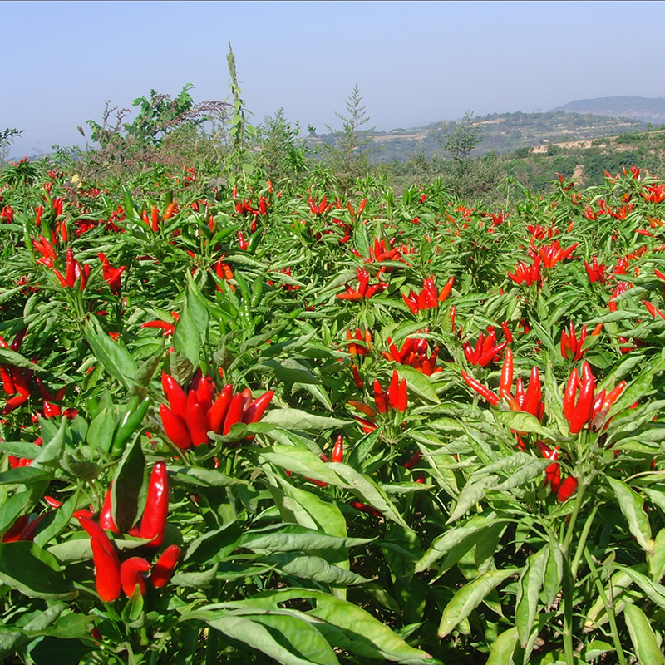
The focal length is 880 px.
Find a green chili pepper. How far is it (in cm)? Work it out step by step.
Position in the image: (129, 426)
Edge pixels: (112, 455), (145, 397)
Apparent size = √((145 − 112)² + (455 − 397)²) = 67 px
Real size ≈ 5.0 cm
Depth = focal length × real size / apparent size = 880 × 5.0 / 67 = 65.7 cm
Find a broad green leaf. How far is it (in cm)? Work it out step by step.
Position in the image: (295, 539)
Edge pixels: (242, 538), (370, 541)
Apparent size = √((370 − 242)² + (541 − 538)²) = 128 px
Real size ≈ 9.4 cm
Depth = focal length × real size / apparent size = 880 × 9.4 / 128 = 64.6 cm
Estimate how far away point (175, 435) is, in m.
0.72
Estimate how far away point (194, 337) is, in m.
0.79
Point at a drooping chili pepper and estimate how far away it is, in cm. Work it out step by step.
Position in the image: (155, 506)
Edge pixels: (151, 546), (161, 461)
Apparent size = √((161 − 151)² + (546 − 461)²) = 86 px
Real size ≈ 6.2 cm
Depth = focal length × real size / apparent size = 880 × 6.2 / 86 = 63.4 cm
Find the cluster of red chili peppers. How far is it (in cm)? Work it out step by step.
Position in the image: (147, 530)
Edge pixels: (107, 602), (165, 465)
Apparent size = √((165 − 107)² + (602 − 465)²) = 149 px
Real size ≈ 10.7 cm
Depth = focal length × real size / apparent size = 880 × 10.7 / 149 = 63.2 cm
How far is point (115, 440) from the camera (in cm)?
67.9
